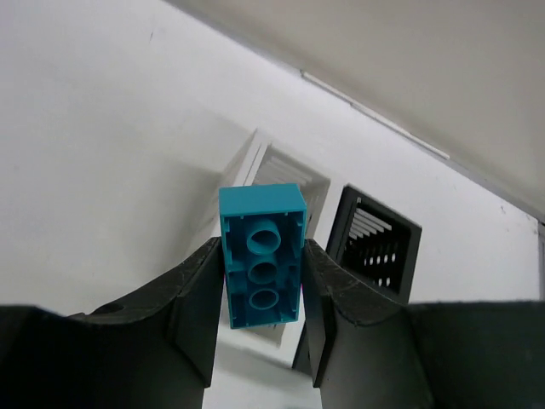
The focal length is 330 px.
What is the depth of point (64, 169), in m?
0.362
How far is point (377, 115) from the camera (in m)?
0.586
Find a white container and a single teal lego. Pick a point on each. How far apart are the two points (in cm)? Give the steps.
White container: pixel (288, 170), depth ~ 35.0 cm
Single teal lego: pixel (261, 223), depth ~ 12.8 cm
Gap in the image plane ~ 5.0 cm
Depth gap = 35.0 - 12.8 = 22.2 cm
Total distance = sqrt(gap in the image plane**2 + depth gap**2) = sqrt(5.0**2 + 22.2**2) = 22.8 cm
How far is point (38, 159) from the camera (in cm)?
35.4
